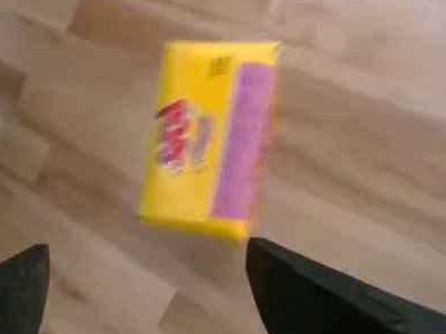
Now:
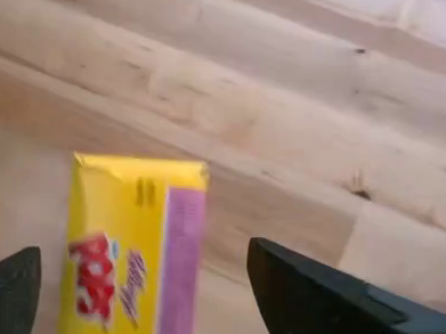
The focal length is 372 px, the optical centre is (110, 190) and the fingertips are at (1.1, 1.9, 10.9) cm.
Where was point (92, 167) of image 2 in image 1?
[180, 49]
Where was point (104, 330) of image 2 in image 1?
[177, 177]
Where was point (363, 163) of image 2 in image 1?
out of view
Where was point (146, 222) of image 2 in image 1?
[216, 90]
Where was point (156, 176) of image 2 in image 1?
[231, 54]
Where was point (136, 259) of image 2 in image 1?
[206, 120]
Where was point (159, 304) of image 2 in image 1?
[221, 154]
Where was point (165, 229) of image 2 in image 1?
[232, 95]
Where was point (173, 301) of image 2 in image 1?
[235, 153]
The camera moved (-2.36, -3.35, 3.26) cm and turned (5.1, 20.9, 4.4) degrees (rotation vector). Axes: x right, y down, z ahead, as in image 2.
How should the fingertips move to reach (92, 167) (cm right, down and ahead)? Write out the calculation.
Same point in image 1: (180, 49)
Lens distortion: small
Without the rotation = (180, 49) rotated by (-5.1, -20.9, -4.4) degrees = (33, 86)
Shift in y = 86 - 167 = -81 px
Pixels from centre = 86 - 190 = -104 px
Depth = (focal length * move down - pixels from centre * move ahead) / shift = (372 * (-3.35) - (-104) * 3.26) / (-81) = (-1246.2 - (-339.04)) / (-81) = -907.16 / (-81) = 11.2 cm
Right of the camera = (x - centre x) * depth / focal length = (92 - 110) * 11.2 / 372 = -0.5 cm
Down from the camera = (y - centre y) * depth / focal length = (167 - 190) * 11.2 / 372 = -0.7 cm
From the fingertips = (right, down, depth) - fingertips = (-0.5, -0.7, 11.2) - (1.1, 1.9, 10.9) = (-1.6, -2.6, 0.3) cm
If I closed now, would that point be between the fingertips? no
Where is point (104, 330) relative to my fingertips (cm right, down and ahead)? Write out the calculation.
Same point in image 1: (177, 177)
Lens distortion: small
Without the rotation = (177, 177) rotated by (-5.1, -20.9, -4.4) degrees = (40, 211)
Shift in y = 211 - 330 = -119 px
Pixels from centre = 211 - 190 = 21 px
Depth = (focal length * move down - pixels from centre * move ahead) / shift = (372 * (-3.35) - 21 * 3.26) / (-119) = (-1246.2 - 68.46) / (-119) = -1314.66 / (-119) = 11.0 cm
Right of the camera = (x - centre x) * depth / focal length = (104 - 110) * 11.0 / 372 = -0.2 cm
Down from the camera = (y - centre y) * depth / focal length = (330 - 190) * 11.0 / 372 = 4.1 cm
From the fingertips = (right, down, depth) - fingertips = (-0.2, 4.1, 11.0) - (1.1, 1.9, 10.9) = (-1.3, 2.2, 0.1) cm
If I closed now, would that point be between the fingertips? no
